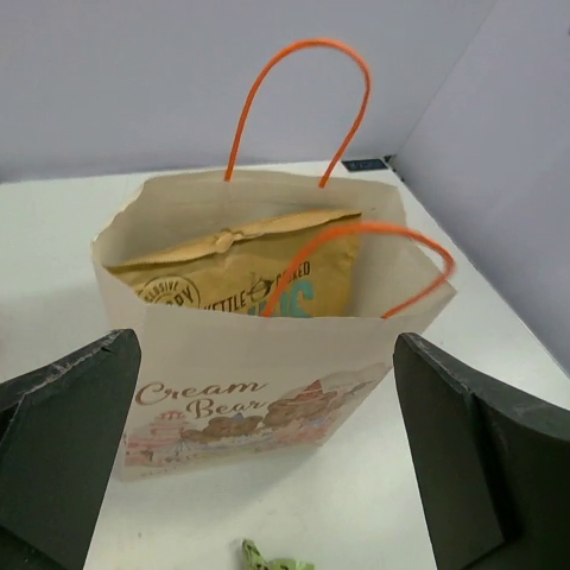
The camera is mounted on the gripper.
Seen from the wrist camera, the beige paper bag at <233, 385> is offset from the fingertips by 2.7cm left.
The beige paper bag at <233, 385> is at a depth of 31.2cm.
